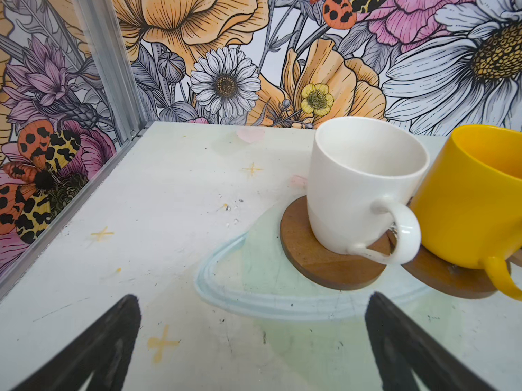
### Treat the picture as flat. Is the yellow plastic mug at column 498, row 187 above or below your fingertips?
Above

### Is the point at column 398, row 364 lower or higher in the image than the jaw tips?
Lower

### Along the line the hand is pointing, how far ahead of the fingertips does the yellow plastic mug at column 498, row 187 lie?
0.076 m

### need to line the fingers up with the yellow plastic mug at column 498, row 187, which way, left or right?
Right

